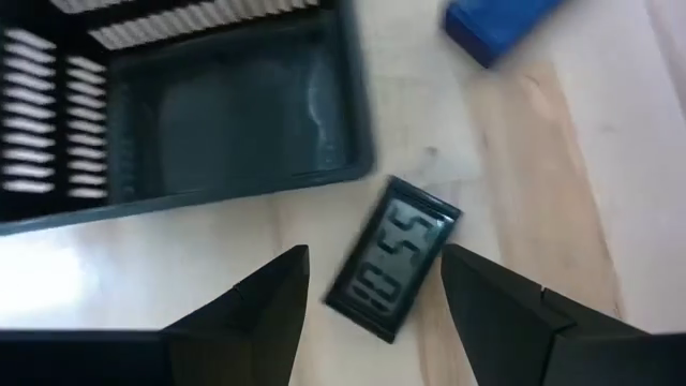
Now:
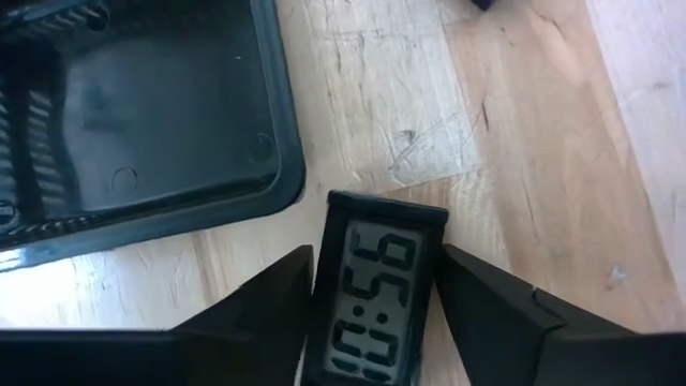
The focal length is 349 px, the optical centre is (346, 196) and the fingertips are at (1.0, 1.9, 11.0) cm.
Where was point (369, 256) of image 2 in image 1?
[400, 226]
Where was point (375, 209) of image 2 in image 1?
[413, 194]
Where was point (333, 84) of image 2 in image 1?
[380, 112]
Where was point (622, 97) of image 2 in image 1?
[580, 134]
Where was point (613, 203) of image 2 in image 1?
[572, 204]
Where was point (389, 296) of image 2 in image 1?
[405, 256]
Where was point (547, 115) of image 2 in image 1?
[528, 143]
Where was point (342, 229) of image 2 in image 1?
[386, 203]
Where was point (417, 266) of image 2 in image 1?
[430, 243]
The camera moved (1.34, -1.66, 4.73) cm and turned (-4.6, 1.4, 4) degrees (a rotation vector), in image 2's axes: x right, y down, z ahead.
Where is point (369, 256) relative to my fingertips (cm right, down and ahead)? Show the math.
Match in image 1: (400, 226)
Lens distortion: small
Without the rotation = (400, 226) rotated by (4.6, -1.4, -4) degrees = (392, 194)
Shift in y = 194 - 256 = -62 px
Pixels from centre = 194 - 196 = -2 px
Depth = (focal length * move down - pixels from centre * move ahead) / shift = (349 * (-1.66) - (-2) * 4.73) / (-62) = (-579.34 - (-9.46)) / (-62) = -569.88 / (-62) = 9.2 cm
Right of the camera = (x - centre x) * depth / focal length = (369 - 346) * 9.2 / 349 = 0.6 cm
Down from the camera = (y - centre y) * depth / focal length = (256 - 196) * 9.2 / 349 = 1.6 cm
From the fingertips = (right, down, depth) - fingertips = (0.6, 1.6, 9.2) - (1.0, 1.9, 11.0) = (-0.4, -0.3, -1.8) cm
If I closed now, would that point be between the fingertips? yes
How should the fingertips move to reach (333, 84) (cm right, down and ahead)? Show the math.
Match in image 1: (380, 112)
Lens distortion: small
Without the rotation = (380, 112) rotated by (4.6, -1.4, -4) degrees = (365, 80)
Shift in x = 365 - 333 = 32 px
Pixels from centre = 365 - 346 = 19 px
Depth = (focal length * move right - pixels from centre * move ahead) / shift = (349 * 1.34 - 19 * 4.73) / 32 = (467.66 - 89.87) / 32 = 377.79 / 32 = 11.8 cm
Right of the camera = (x - centre x) * depth / focal length = (333 - 346) * 11.8 / 349 = -0.4 cm
Down from the camera = (y - centre y) * depth / focal length = (84 - 196) * 11.8 / 349 = -3.8 cm
From the fingertips = (right, down, depth) - fingertips = (-0.4, -3.8, 11.8) - (1.0, 1.9, 11.0) = (-1.4, -5.7, 0.8) cm
If I closed now, would that point be between the fingertips? no
